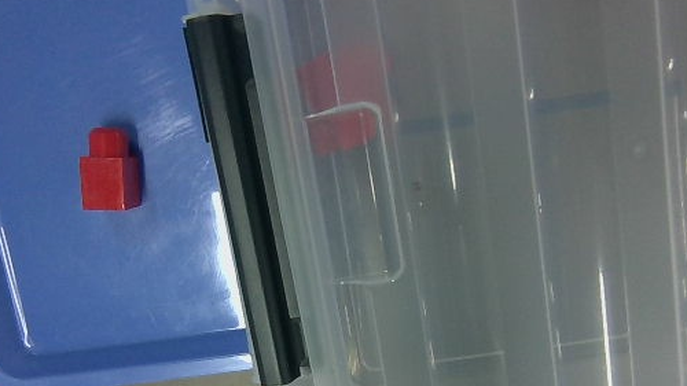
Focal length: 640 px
[request] For my lab report, what is the width of the handle located at x=217, y=46? Tell me briefly.
[reply] About 0.9 inches.
[request] Depth to the handle located at x=217, y=46, please. Tell me briefly.
[reply] Maybe 11.1 inches.
[request] What's your best estimate of how long the handle located at x=217, y=46 is? Tell me briefly.
[reply] Best guess, 6.8 inches.
